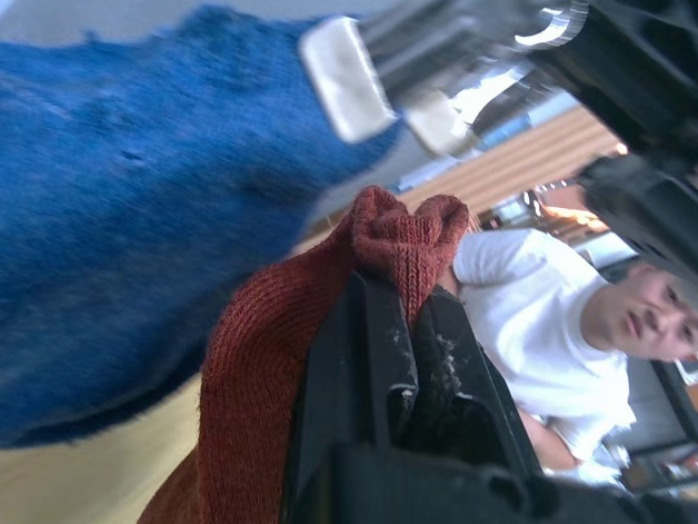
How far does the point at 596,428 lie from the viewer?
0.904m

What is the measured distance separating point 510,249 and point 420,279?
915mm

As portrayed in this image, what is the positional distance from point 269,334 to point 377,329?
31 mm

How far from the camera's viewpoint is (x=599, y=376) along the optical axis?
893mm

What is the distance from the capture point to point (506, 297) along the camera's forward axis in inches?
36.42

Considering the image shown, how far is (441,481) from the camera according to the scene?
47 millimetres

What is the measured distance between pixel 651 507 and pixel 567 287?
952 millimetres

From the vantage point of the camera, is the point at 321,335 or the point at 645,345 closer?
the point at 321,335

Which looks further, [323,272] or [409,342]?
[323,272]

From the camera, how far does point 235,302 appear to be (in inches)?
3.57

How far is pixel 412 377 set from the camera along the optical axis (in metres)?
0.062

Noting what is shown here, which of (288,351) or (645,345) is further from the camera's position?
(645,345)

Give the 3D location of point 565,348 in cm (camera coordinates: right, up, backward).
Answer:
(45.0, -18.1, -90.6)

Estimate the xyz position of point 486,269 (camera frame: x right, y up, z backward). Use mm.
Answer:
(296, -17, -945)

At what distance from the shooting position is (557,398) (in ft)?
2.965

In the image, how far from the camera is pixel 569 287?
0.904 m

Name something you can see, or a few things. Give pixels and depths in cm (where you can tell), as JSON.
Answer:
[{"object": "fuzzy blue sock", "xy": [128, 250]}, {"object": "rust-red knit sock", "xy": [285, 362], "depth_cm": 9.1}]

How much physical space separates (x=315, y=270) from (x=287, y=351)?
1.9 centimetres
